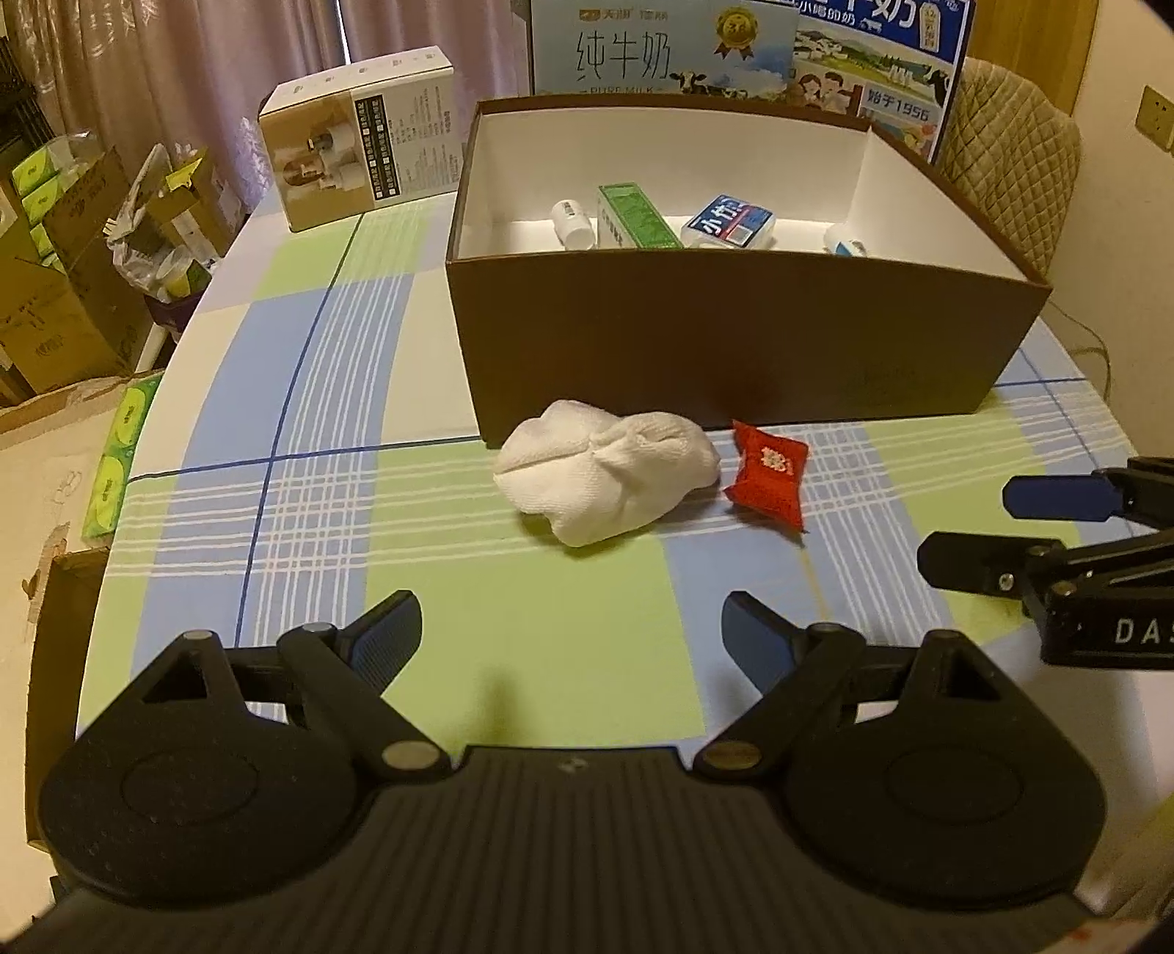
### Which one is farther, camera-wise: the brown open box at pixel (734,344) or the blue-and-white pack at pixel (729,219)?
The blue-and-white pack, I'd say.

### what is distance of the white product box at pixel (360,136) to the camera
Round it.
About 0.40 meters from the camera.

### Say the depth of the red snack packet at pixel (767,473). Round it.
0.26 meters from the camera.

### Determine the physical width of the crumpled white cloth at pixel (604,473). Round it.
Something like 0.08 meters.

